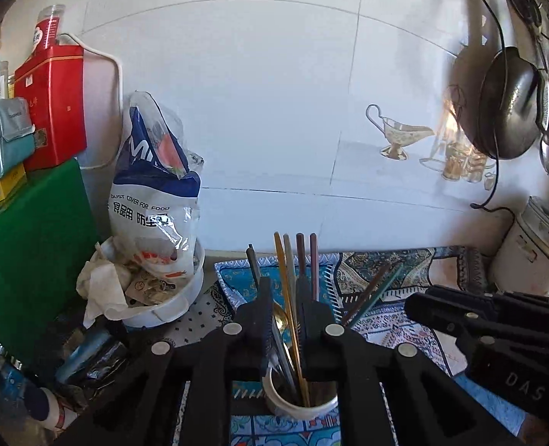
The spot at pixel 377,130 lies at roughly 31.1 cm from the camera.
The spot at pixel 466,235 lies at roughly 43.1 cm from the camera.
The spot at pixel 132,184 lies at roughly 23.7 cm from the camera.
The spot at pixel 308,340 lies at roughly 7.4 cm from the camera.
The spot at pixel 403,327 lies at roughly 35.2 cm from the camera.
